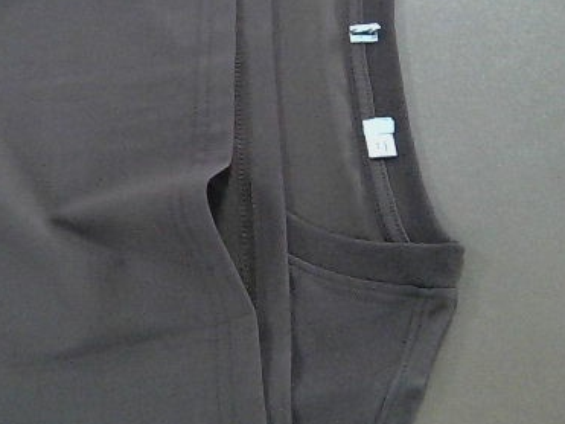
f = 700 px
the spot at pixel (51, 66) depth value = 14.6 in.
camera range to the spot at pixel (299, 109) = 13.2 in.
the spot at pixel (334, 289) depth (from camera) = 12.2 in.
